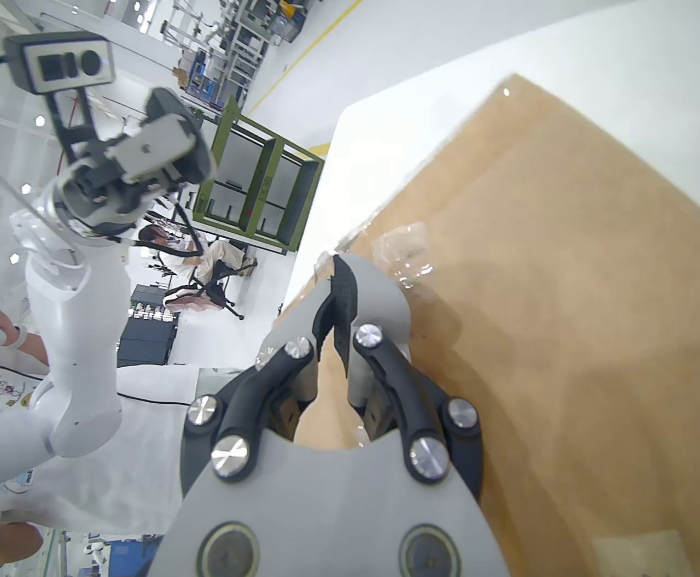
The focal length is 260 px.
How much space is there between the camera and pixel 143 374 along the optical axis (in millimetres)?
613

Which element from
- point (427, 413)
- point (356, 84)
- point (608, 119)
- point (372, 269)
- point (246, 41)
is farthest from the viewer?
point (246, 41)

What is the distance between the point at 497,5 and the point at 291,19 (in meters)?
3.424

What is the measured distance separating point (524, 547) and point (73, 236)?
0.359 meters

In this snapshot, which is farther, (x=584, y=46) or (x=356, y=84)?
(x=356, y=84)

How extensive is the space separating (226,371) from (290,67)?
3985 millimetres

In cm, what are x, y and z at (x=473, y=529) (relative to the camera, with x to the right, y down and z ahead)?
(2.7, 4.9, 4.6)

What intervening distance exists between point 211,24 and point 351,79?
428.9 cm

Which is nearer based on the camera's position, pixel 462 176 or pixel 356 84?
pixel 462 176

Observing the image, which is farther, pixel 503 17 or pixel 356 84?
pixel 356 84

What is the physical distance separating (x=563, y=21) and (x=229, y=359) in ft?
10.156

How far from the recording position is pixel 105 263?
0.896ft

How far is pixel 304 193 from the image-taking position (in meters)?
1.762

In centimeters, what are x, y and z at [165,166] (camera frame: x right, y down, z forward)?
(-11.4, -7.4, 16.9)

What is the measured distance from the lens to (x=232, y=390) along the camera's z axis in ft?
0.248

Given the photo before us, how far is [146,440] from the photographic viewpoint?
523 millimetres

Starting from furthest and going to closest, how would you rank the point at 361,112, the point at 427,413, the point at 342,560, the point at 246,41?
the point at 246,41, the point at 361,112, the point at 427,413, the point at 342,560

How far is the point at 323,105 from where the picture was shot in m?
2.259

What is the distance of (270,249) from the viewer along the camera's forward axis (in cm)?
209.8

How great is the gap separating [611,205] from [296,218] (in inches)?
72.28

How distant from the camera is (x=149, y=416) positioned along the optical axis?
0.549 metres

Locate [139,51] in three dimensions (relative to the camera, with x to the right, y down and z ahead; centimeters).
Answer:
(-344.1, -395.9, 417.6)

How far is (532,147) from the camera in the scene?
86 millimetres
